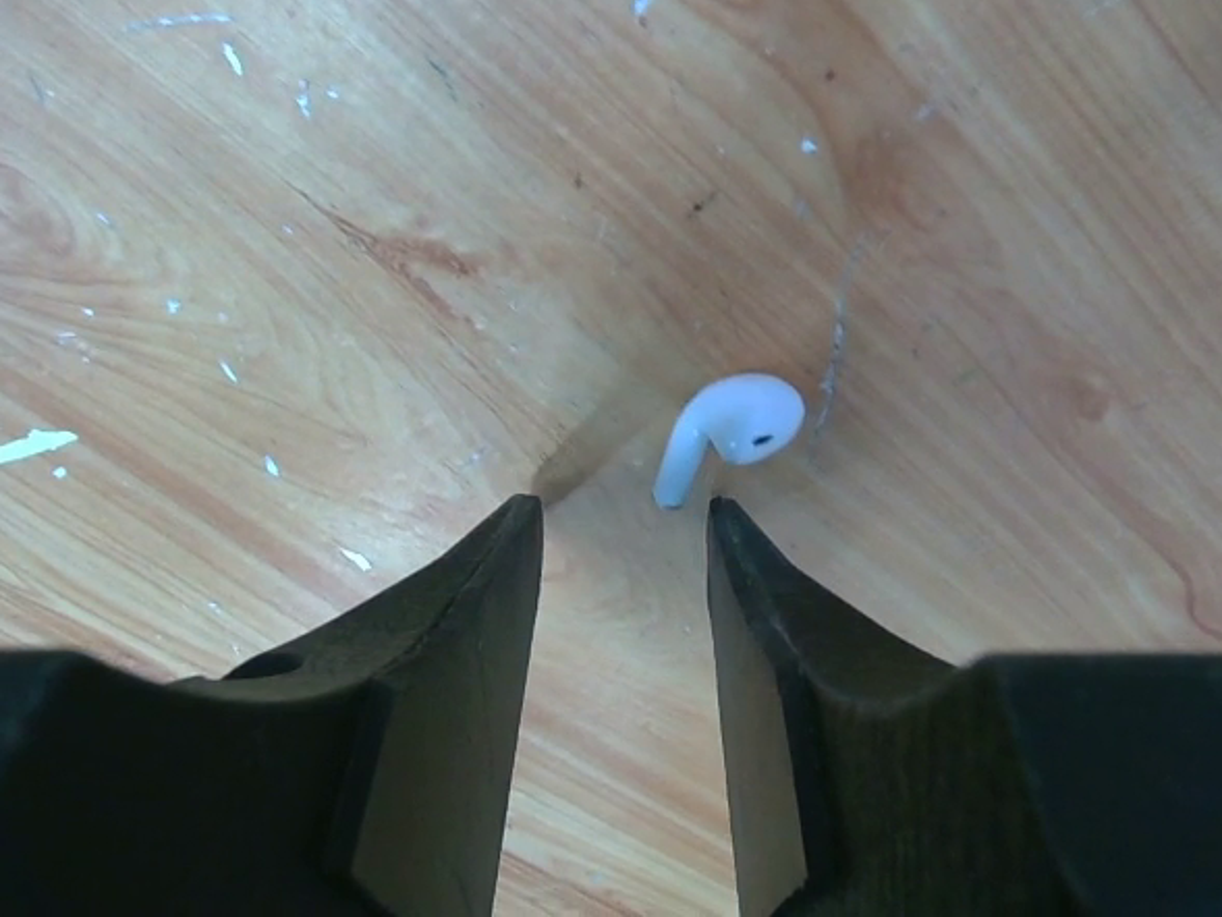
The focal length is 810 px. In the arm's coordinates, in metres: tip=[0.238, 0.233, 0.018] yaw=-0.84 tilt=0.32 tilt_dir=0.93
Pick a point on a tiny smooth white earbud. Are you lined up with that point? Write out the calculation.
Tiny smooth white earbud: pixel (743, 413)
Going straight down, the gripper lands at: (625, 505)
Error right in the picture ≈ 0.021 m
Error up in the picture ≈ 0.022 m
Picture right, in the arm's axes = (cos(yaw), sin(yaw)) = (cos(-0.84), sin(-0.84)) = (0.667, -0.745)
Picture up, in the arm's axes = (-sin(yaw), cos(yaw)) = (0.745, 0.667)
Move = error right * picture right + error up * picture up = 0.021 * (0.667, -0.745) + 0.022 * (0.745, 0.667) = (0.030, -0.001) m
Goal = tip + move = (0.238, 0.233) + (0.030, -0.001) = (0.268, 0.232) m
Distance to move = sqrt(0.030^2 + (-0.001)^2) = 0.030 m
Lined up (within 0.02 m)? 0.030 >= 0.02, so no
